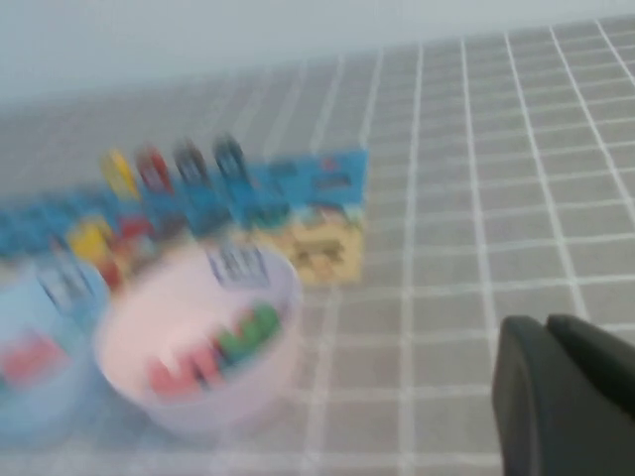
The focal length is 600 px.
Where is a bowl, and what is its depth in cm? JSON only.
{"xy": [194, 306], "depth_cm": 39.7}
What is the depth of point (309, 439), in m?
0.303
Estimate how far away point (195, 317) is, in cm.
39.4
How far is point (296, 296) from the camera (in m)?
0.329
